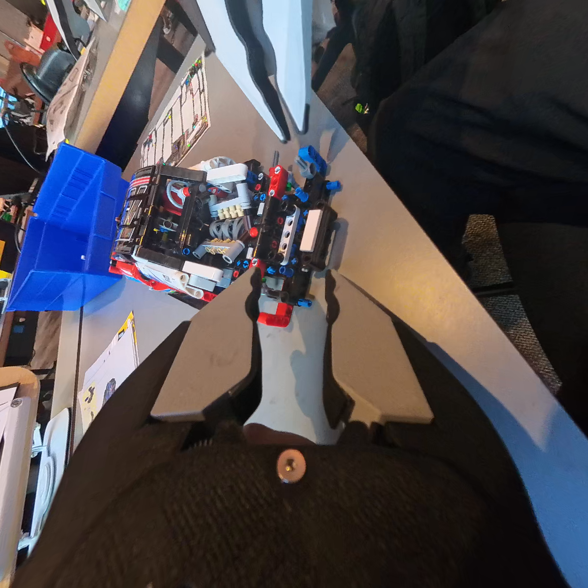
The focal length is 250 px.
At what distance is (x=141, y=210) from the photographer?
0.638ft

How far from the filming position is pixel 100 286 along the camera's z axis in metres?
0.416

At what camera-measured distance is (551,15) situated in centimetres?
18.0

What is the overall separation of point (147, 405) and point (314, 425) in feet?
0.353

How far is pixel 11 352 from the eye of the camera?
1.333 metres

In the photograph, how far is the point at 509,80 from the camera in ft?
0.666

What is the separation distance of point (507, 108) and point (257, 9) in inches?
8.32

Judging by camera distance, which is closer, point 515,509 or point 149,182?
point 515,509

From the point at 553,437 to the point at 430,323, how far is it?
5.5 centimetres

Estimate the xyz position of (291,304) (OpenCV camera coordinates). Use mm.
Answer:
(-1, 7, 158)

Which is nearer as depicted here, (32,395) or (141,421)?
(141,421)

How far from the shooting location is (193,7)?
14.4cm

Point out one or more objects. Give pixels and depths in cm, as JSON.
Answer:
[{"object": "grey table", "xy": [397, 254], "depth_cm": 13.4}, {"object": "blue bin", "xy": [66, 229], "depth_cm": 56.9}, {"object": "red beam", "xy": [276, 318], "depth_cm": 16.3}]

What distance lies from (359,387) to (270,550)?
0.131 feet

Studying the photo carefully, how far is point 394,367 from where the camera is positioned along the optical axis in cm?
7.5

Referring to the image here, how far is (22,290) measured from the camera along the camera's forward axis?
0.380m

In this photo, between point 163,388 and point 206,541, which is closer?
point 206,541

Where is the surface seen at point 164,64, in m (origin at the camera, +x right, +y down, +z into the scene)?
(-0.574, -1.021, 1.096)
